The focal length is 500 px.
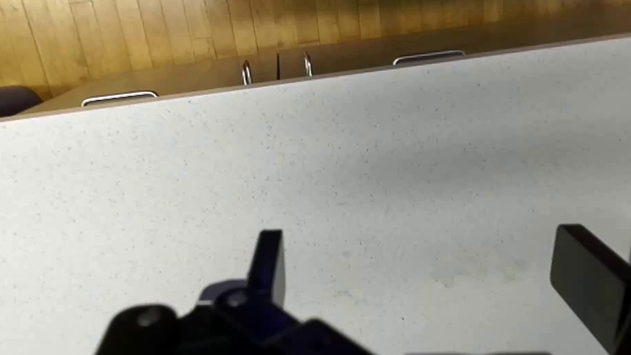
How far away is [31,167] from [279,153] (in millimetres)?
292

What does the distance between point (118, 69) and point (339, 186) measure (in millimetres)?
1006

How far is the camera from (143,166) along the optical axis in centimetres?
60.5

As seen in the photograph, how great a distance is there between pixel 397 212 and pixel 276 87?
0.223 meters

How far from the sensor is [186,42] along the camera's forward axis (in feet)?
4.548

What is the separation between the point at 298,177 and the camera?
624 mm

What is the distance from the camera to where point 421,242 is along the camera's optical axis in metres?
0.666

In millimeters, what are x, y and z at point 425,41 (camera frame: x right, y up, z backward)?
(261, 321, -1187)

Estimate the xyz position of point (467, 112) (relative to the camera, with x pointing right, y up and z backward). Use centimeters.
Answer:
(18.6, 7.9, -61.1)

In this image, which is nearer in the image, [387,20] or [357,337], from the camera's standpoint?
[357,337]

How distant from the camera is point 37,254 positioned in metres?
0.633

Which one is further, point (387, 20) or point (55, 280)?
point (387, 20)

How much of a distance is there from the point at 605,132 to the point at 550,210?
120mm

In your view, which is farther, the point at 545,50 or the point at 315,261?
the point at 315,261

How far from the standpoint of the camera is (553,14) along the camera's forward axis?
1420 mm

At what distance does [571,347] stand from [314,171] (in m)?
0.484

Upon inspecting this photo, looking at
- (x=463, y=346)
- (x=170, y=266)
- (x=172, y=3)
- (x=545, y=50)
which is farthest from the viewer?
(x=172, y=3)

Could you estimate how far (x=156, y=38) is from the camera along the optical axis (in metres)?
1.378

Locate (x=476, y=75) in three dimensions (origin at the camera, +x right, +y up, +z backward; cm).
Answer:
(19.2, 12.1, -59.7)

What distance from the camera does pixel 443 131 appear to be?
617 millimetres

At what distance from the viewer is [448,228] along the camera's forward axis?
2.173 ft

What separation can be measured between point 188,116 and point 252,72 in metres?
0.412

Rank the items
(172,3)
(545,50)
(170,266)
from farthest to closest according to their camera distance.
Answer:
1. (172,3)
2. (170,266)
3. (545,50)
